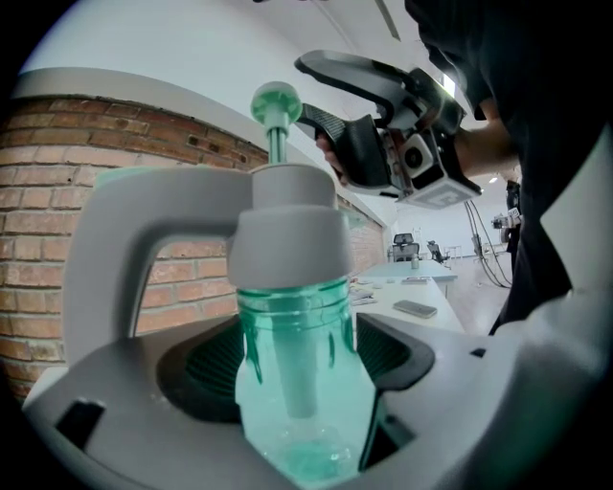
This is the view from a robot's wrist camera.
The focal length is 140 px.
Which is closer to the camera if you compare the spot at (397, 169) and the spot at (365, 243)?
the spot at (397, 169)
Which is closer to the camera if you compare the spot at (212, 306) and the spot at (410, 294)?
the spot at (212, 306)
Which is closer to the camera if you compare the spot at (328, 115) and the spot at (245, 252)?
the spot at (245, 252)
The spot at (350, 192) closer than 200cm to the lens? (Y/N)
Y
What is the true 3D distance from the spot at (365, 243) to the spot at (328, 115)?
166.3cm
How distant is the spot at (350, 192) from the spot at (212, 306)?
106.6cm
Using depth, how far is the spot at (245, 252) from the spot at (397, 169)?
15.0cm
